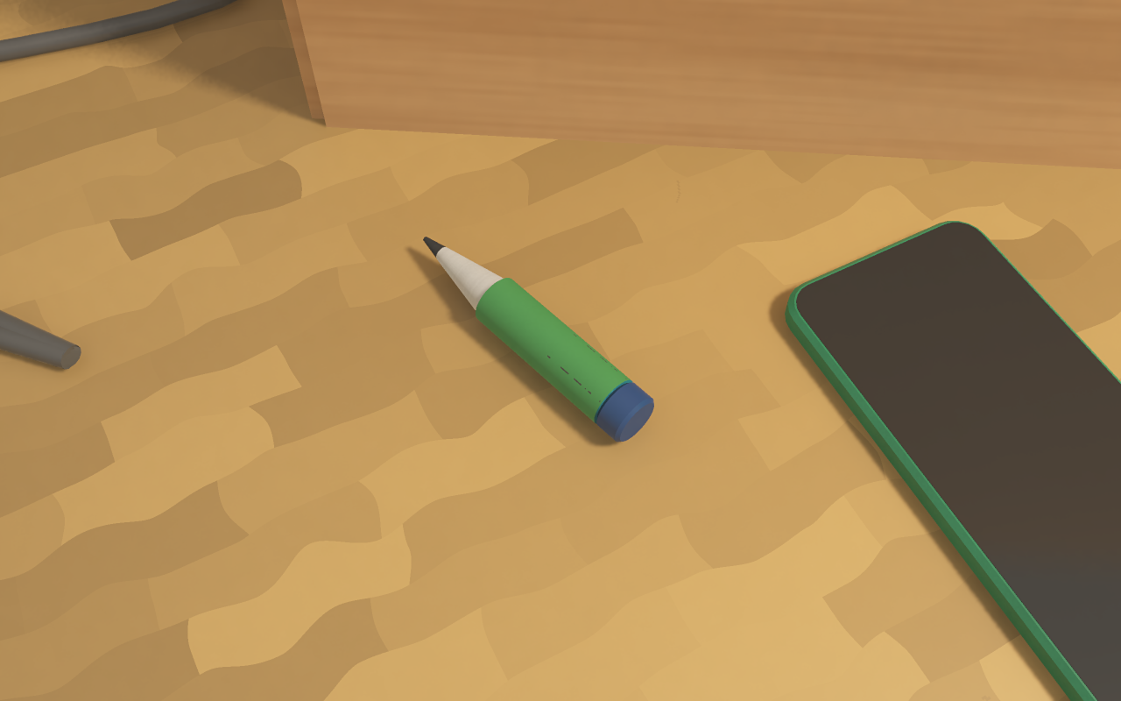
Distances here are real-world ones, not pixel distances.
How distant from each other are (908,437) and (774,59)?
0.384 ft

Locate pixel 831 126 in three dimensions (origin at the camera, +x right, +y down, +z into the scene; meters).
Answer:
(0.085, -0.070, 0.343)

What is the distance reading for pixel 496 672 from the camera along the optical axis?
262mm

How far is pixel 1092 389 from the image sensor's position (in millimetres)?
296

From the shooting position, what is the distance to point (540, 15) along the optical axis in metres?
0.314

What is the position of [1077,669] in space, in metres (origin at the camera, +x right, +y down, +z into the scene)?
(0.120, 0.074, 0.255)

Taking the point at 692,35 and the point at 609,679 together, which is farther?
the point at 692,35

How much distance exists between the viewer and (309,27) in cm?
32.3

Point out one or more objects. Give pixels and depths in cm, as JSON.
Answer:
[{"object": "marker", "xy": [550, 347], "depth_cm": 29.5}]

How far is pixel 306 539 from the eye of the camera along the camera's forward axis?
0.280 m

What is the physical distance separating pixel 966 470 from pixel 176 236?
0.236 metres

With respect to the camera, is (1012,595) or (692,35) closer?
(1012,595)

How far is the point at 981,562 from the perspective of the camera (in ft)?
0.887

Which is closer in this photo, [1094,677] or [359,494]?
[1094,677]

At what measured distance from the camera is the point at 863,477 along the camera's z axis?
290 mm

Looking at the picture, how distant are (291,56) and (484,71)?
0.083m

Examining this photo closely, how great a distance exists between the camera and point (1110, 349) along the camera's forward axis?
12.32 inches

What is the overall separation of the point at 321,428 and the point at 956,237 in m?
0.192
